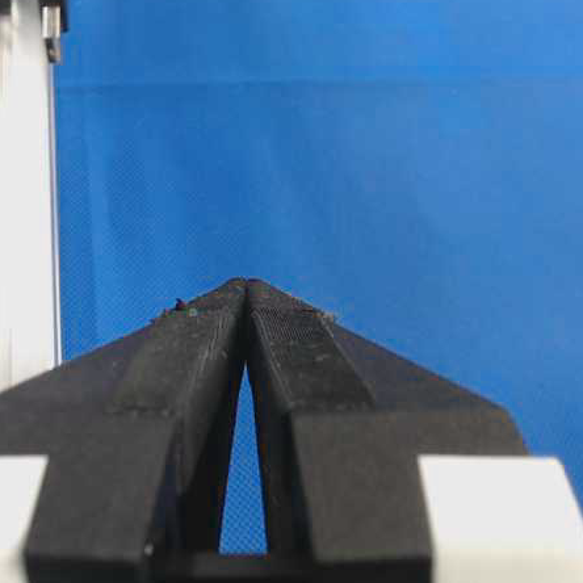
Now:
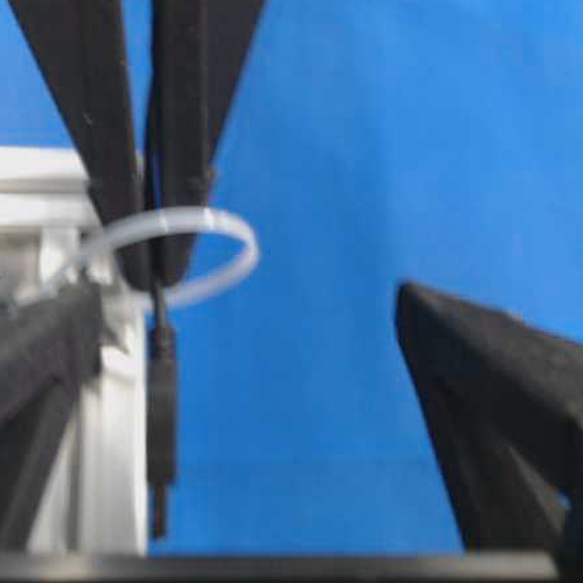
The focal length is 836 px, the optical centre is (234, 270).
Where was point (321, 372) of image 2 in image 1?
[197, 34]
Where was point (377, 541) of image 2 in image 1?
[241, 131]
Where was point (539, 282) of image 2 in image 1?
out of view
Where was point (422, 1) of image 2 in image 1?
out of view
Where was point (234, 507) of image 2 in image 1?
[126, 111]
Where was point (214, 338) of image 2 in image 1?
[109, 13]
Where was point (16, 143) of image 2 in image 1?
out of view
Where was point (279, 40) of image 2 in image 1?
out of view
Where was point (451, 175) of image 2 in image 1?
out of view
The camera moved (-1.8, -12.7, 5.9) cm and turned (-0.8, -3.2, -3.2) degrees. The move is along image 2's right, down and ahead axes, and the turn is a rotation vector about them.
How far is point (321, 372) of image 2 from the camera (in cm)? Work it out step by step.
In image 1: (197, 34)
Lens distortion: small
With the camera's turn undone = (197, 34) rotated by (0.8, 3.2, 3.2) degrees = (257, 21)
Shift in y = 21 - 372 = -351 px
Pixels from centre = 21 - 270 = -249 px
Depth = (focal length * move down - pixels from centre * move ahead) / shift = (836 * (-12.7) - (-249) * 5.9) / (-351) = (-10617.2 - (-1469.1)) / (-351) = -9148.1 / (-351) = 26.1 cm
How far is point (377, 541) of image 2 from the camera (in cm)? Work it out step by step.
In image 1: (241, 131)
Lens distortion: small
With the camera's turn undone = (241, 131) rotated by (0.8, 3.2, 3.2) degrees = (296, 121)
Shift in y = 121 - 541 = -420 px
Pixels from centre = 121 - 270 = -149 px
Depth = (focal length * move down - pixels from centre * move ahead) / shift = (836 * (-12.7) - (-149) * 5.9) / (-420) = (-10617.2 - (-879.1)) / (-420) = -9738.1 / (-420) = 23.2 cm
